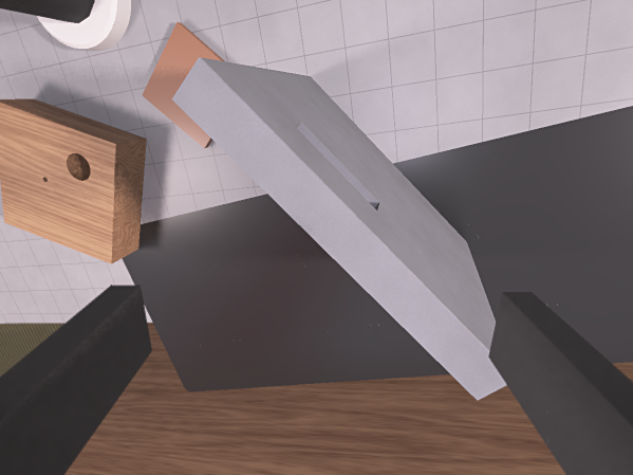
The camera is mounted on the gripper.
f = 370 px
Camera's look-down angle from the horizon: 66°
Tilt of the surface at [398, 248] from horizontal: 90°
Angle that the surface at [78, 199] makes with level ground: 0°
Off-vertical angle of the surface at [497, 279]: 90°
